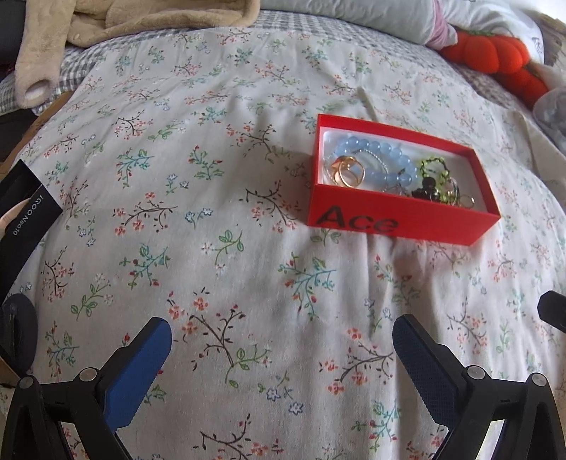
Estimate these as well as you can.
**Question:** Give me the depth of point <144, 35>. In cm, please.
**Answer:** Depth: 38.8 cm.

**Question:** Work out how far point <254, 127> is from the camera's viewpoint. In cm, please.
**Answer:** I'd estimate 28.2 cm.

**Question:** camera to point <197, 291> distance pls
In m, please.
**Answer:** Around 0.186 m.

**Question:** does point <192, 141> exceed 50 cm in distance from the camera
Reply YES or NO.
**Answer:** NO.

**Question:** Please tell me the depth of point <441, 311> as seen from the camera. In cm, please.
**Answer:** Its depth is about 18.7 cm.

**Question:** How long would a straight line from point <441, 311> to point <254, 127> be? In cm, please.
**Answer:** roughly 27.4 cm

